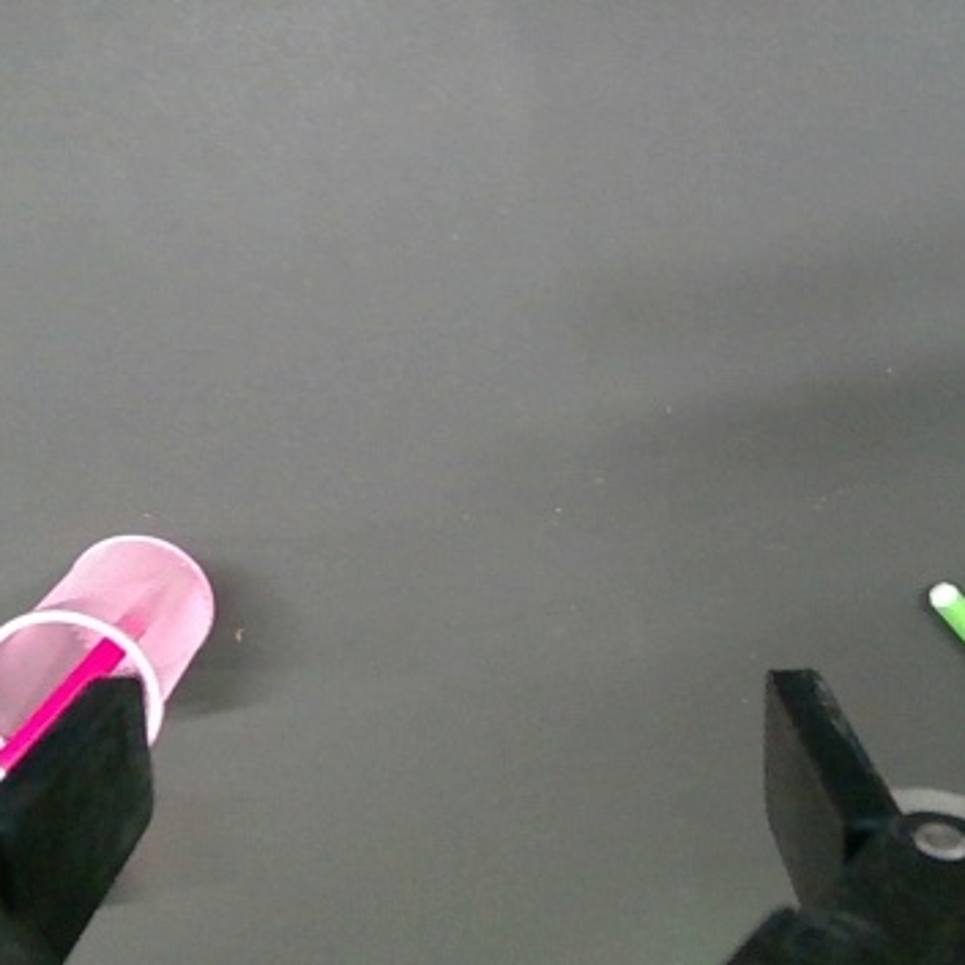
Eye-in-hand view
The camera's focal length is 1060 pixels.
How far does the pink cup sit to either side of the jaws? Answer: 19.3 centimetres left.
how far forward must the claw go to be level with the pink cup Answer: Approximately 37.0 centimetres.
